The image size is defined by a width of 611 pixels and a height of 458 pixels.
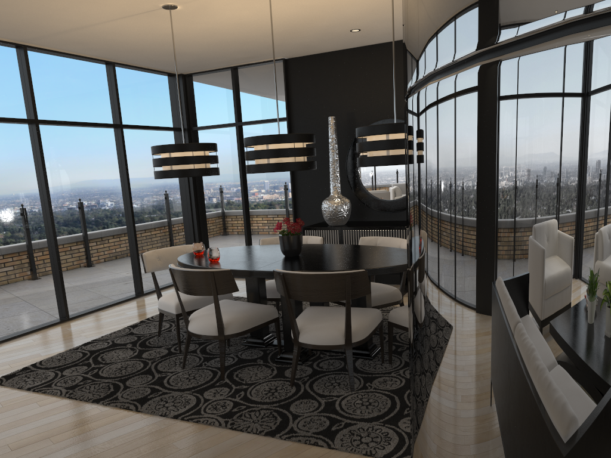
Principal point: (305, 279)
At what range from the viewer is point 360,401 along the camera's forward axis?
3.22 meters

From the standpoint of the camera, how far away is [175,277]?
374 cm

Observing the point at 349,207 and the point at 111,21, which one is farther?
the point at 349,207

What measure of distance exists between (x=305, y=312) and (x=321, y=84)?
3562 mm

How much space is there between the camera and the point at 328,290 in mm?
3240

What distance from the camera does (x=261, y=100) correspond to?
6.60 m

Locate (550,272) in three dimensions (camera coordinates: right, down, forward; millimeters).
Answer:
(114, -3, 246)

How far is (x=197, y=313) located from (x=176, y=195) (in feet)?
11.7

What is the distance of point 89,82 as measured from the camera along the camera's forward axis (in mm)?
5742

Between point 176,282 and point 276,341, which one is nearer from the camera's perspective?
point 176,282

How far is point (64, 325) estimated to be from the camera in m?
5.39

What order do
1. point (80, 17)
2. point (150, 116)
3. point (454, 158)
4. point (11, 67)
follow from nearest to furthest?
point (454, 158) < point (80, 17) < point (11, 67) < point (150, 116)

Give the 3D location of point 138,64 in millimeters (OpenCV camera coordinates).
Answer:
(-1951, -2521, 6162)

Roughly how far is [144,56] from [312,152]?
3.04 meters

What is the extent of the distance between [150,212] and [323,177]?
2.23 metres

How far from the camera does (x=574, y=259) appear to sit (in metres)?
0.23

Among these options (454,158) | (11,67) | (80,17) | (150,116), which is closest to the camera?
(454,158)

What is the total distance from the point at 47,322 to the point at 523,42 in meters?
5.87

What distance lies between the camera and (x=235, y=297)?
19.9 feet

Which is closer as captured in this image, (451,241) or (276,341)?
(451,241)

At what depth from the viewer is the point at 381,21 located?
4.94m

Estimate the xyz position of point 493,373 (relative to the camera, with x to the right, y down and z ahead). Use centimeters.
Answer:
(10, 5, 29)

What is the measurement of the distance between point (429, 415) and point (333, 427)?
2.64 m
